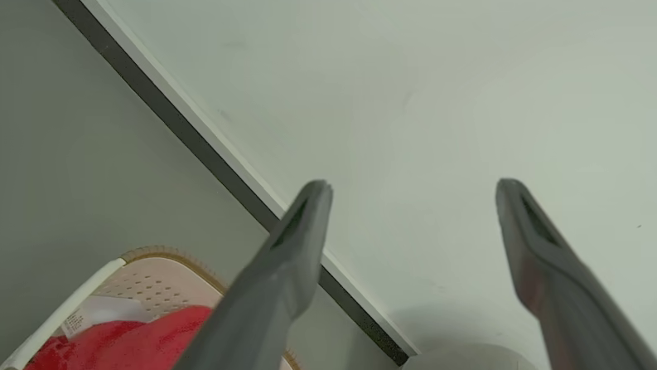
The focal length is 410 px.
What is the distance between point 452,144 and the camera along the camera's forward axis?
62.4cm

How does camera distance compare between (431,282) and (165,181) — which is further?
(431,282)

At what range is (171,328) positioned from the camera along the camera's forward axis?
465mm

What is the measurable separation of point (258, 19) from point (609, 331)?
2.014ft

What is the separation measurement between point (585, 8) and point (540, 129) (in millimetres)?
183

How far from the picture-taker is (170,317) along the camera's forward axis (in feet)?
1.574

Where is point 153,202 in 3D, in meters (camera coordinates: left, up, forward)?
(0.255, -0.024, 0.656)

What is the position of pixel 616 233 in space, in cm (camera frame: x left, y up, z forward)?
(-50.3, -8.8, 63.6)

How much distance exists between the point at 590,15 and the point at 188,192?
66.2 cm

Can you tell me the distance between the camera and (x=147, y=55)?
2.184 feet

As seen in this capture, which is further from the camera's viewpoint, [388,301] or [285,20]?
[388,301]

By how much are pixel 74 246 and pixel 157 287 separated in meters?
0.129

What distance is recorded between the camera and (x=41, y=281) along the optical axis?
0.505 m

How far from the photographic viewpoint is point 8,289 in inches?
18.79

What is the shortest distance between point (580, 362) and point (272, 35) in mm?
608

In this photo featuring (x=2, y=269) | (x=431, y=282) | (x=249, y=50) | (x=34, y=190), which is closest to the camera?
(x=2, y=269)

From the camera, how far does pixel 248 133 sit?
2.323 feet

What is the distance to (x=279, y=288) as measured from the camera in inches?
3.17

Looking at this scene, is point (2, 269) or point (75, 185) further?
point (75, 185)

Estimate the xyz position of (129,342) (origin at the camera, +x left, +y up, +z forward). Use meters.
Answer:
(0.192, -0.153, 0.441)

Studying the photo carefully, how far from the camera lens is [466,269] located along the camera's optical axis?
759 mm

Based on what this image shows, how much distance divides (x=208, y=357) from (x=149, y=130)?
0.698m

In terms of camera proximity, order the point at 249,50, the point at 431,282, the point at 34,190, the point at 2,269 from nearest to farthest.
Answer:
the point at 2,269, the point at 34,190, the point at 249,50, the point at 431,282
